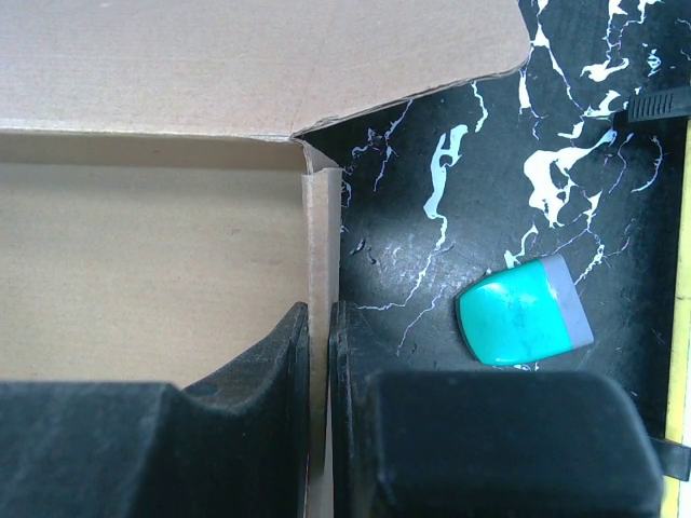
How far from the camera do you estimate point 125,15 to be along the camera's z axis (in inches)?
6.11

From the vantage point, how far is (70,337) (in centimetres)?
18.2

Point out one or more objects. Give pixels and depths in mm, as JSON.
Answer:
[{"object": "thin upright wall", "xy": [321, 237], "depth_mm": 121}, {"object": "box floor", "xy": [151, 259], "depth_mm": 172}]

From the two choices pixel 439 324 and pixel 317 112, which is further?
pixel 439 324

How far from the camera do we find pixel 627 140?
0.691 ft

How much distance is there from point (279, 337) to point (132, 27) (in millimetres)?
131

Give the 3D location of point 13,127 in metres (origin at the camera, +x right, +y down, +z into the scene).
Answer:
(-0.118, -0.048, 0.148)

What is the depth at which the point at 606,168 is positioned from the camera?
0.692 ft

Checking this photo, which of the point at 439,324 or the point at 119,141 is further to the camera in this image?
the point at 439,324

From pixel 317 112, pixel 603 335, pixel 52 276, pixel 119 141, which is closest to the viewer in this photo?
pixel 317 112

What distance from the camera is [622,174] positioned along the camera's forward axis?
0.210 m

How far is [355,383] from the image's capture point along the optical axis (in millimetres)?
74

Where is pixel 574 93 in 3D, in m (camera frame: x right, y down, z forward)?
(0.117, -0.087, 0.216)

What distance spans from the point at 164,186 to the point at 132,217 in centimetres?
1.9

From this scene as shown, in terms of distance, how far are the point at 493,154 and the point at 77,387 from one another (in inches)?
8.65

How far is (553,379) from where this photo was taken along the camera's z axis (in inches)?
1.35

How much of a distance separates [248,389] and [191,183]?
0.380 feet

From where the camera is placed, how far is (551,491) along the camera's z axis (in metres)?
0.029
